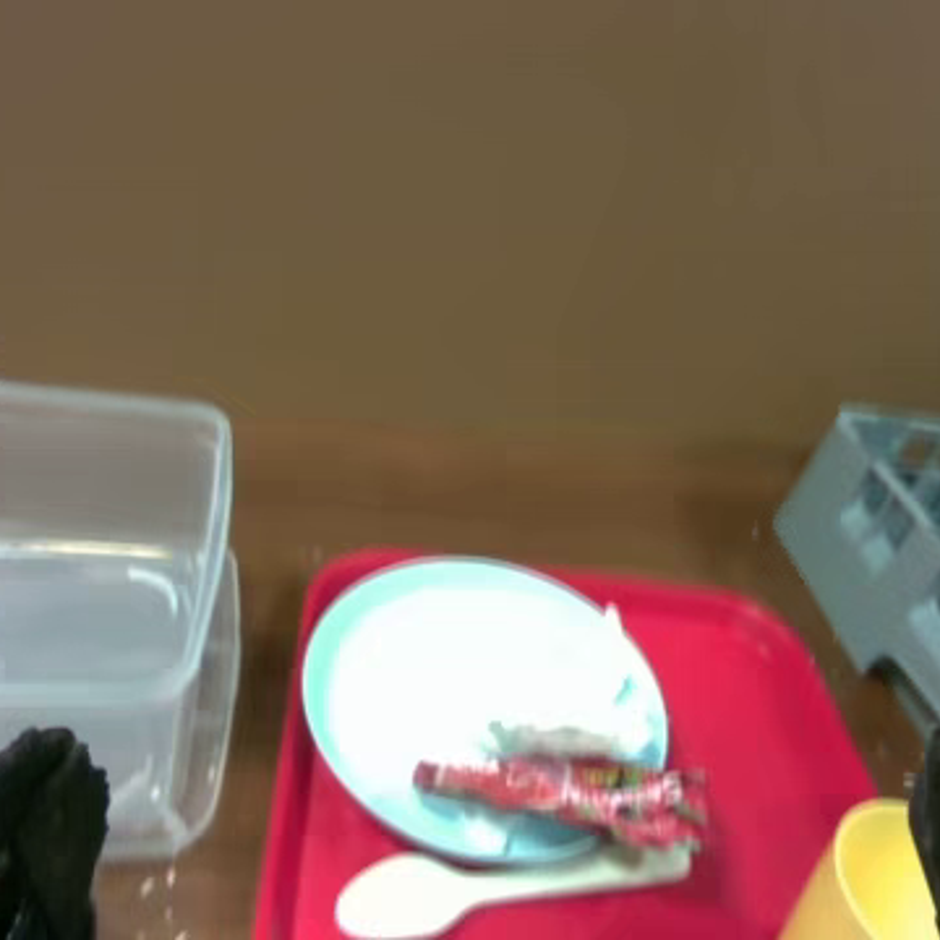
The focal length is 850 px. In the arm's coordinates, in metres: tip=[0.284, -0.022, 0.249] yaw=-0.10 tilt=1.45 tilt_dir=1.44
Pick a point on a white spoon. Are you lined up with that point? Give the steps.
White spoon: pixel (406, 896)
Where the gripper would land if it went straight down: below the image
Offset right in the image ≈ 0.016 m
Offset up in the image ≈ 0.129 m
Image right, in the arm's axes = (cos(yaw), sin(yaw)) = (cos(-0.10), sin(-0.10)) = (0.995, -0.100)
Image up, in the arm's axes = (-sin(yaw), cos(yaw)) = (0.100, 0.995)
Move = offset right × image right + offset up × image up = 0.016 × (0.995, -0.100) + 0.129 × (0.100, 0.995) = (0.029, 0.127) m
Goal = tip + move = (0.284, -0.022) + (0.029, 0.127) = (0.313, 0.105) m
Distance to move = √(0.029² + 0.127²) = 0.130 m
Lined up (within 0.02 m)? 0.130 ≥ 0.02, so no
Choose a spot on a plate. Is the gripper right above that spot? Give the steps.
Plate: pixel (458, 638)
Where the gripper would land if it went straight down: below the image
Offset right in the image ≈ 0.030 m
Offset up in the image ≈ 0.277 m
Image right, in the arm's axes = (cos(yaw), sin(yaw)) = (cos(-0.10), sin(-0.10)) = (0.995, -0.100)
Image up, in the arm's axes = (-sin(yaw), cos(yaw)) = (0.100, 0.995)
Move = offset right × image right + offset up × image up = 0.030 × (0.995, -0.100) + 0.277 × (0.100, 0.995) = (0.058, 0.273) m
Goal = tip + move = (0.284, -0.022) + (0.058, 0.273) = (0.342, 0.251) m
Distance to move = √(0.058² + 0.273²) = 0.279 m
Lined up (within 0.02 m)? 0.279 ≥ 0.02, so no
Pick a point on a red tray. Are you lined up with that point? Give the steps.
Red tray: pixel (758, 732)
Where the gripper would land if it went straight down: below the image
Offset right in the image ≈ 0.200 m
Offset up in the image ≈ 0.248 m
Image right, in the arm's axes = (cos(yaw), sin(yaw)) = (cos(-0.10), sin(-0.10)) = (0.995, -0.100)
Image up, in the arm's axes = (-sin(yaw), cos(yaw)) = (0.100, 0.995)
Move = offset right × image right + offset up × image up = 0.200 × (0.995, -0.100) + 0.248 × (0.100, 0.995) = (0.224, 0.227) m
Goal = tip + move = (0.284, -0.022) + (0.224, 0.227) = (0.508, 0.205) m
Distance to move = √(0.224² + 0.227²) = 0.319 m
Lined up (within 0.02 m)? 0.319 ≥ 0.02, so no
